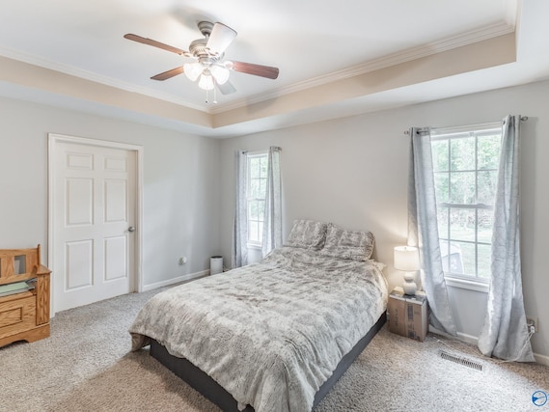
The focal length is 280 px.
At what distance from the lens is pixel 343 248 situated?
3220mm

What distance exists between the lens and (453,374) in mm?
2113

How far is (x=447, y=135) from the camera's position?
8.91 ft

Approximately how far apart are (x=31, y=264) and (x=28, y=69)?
6.26 ft

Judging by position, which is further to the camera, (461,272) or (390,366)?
(461,272)

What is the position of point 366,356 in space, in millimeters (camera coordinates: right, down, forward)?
(802, 1311, 2373)

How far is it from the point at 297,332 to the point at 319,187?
7.44 feet

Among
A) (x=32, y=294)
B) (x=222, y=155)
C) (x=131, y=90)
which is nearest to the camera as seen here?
(x=32, y=294)

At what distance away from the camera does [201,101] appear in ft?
12.4

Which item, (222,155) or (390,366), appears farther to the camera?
(222,155)

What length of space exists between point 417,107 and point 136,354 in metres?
3.62

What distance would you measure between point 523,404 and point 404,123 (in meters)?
2.53

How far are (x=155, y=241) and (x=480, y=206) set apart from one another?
409 cm

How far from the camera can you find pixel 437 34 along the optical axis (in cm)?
210

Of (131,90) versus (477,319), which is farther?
(131,90)

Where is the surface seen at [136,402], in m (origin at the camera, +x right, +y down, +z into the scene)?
(-0.92, 1.32, 1.88)

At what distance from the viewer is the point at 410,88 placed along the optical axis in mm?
2464

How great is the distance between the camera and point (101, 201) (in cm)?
366

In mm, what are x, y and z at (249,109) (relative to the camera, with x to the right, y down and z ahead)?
(-326, -1278, 3654)

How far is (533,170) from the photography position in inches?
89.9

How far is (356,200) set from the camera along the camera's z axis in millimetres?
3343

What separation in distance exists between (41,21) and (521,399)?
434cm

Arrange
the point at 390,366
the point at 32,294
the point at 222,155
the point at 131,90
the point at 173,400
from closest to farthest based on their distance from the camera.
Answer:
1. the point at 173,400
2. the point at 390,366
3. the point at 32,294
4. the point at 131,90
5. the point at 222,155
